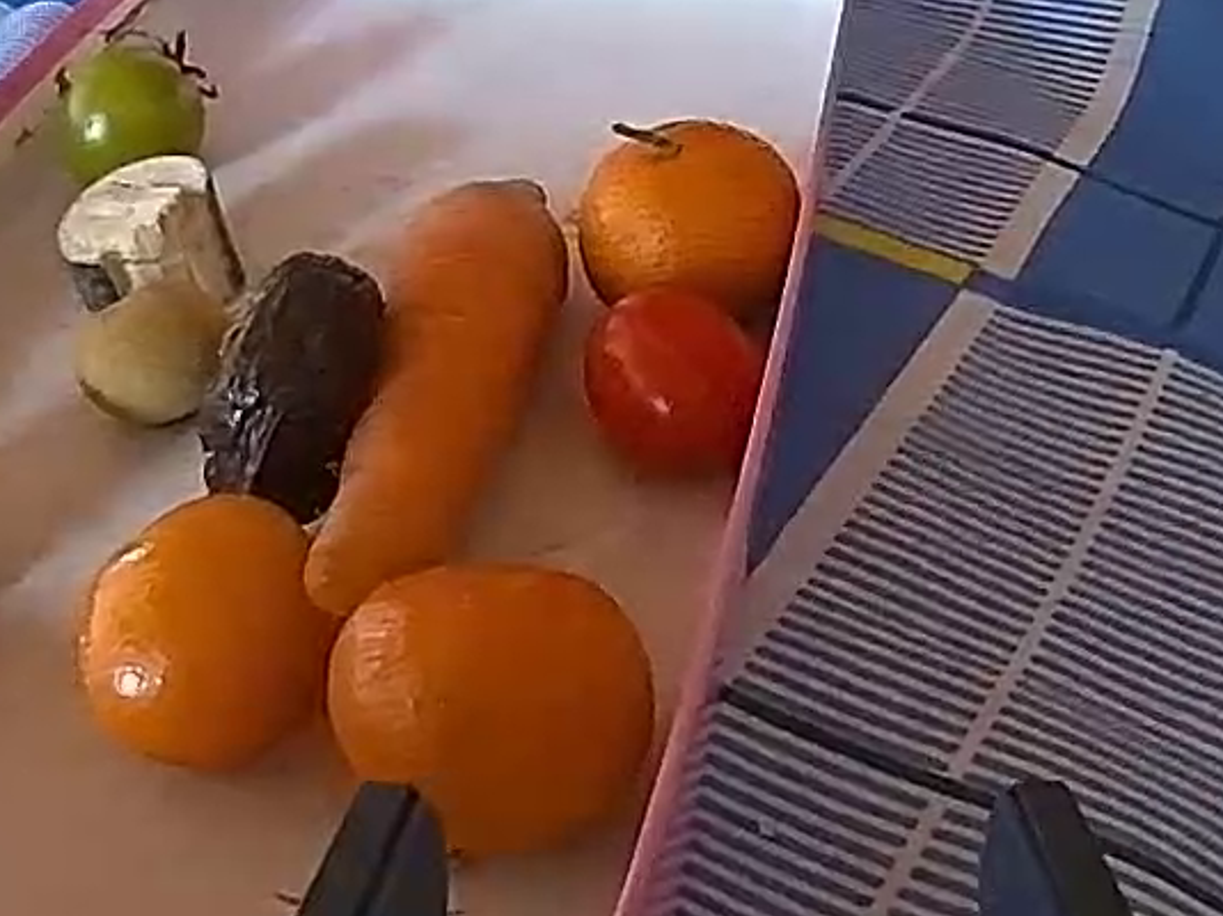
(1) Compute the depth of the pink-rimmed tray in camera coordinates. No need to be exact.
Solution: 34 cm
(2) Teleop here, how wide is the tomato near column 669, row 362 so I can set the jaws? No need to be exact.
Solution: 3 cm
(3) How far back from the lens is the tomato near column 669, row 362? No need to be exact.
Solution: 21 cm
